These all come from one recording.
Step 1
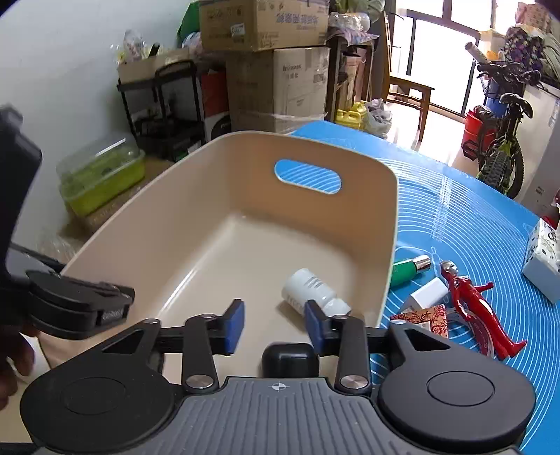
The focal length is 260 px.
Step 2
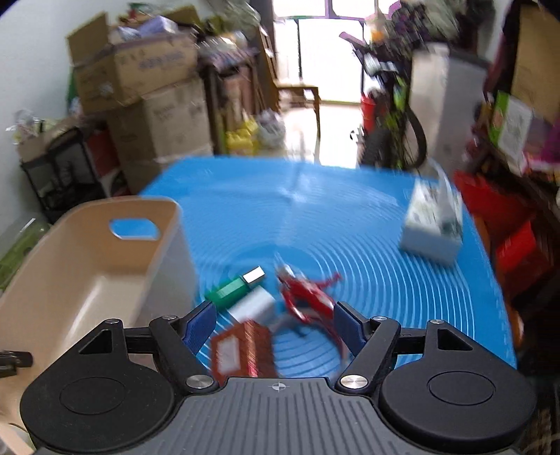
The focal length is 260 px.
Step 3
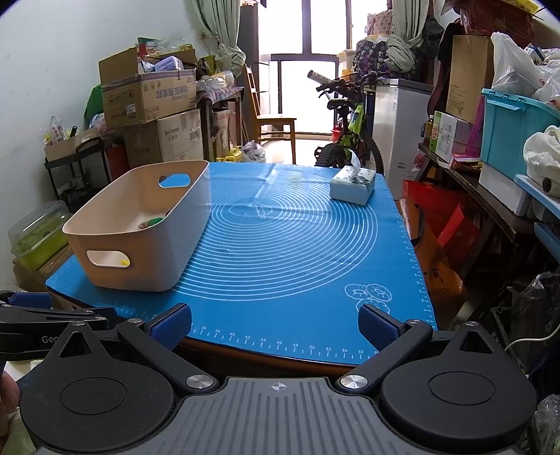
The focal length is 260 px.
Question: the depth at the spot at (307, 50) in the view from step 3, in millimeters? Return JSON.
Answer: {"answer_mm": 2513}

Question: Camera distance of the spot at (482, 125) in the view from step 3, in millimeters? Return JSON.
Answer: {"answer_mm": 686}

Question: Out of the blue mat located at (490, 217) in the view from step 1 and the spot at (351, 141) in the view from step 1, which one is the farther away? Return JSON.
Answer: {"answer": "spot at (351, 141) in the view from step 1"}

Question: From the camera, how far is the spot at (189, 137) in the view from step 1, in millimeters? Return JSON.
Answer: {"answer_mm": 972}

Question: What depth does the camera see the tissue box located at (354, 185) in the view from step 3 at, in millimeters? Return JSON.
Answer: {"answer_mm": 572}

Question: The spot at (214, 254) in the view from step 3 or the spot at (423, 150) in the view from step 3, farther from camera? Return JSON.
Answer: {"answer": "spot at (423, 150) in the view from step 3"}

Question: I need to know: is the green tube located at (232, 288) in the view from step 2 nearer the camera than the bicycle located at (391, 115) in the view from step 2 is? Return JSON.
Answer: {"answer": true}

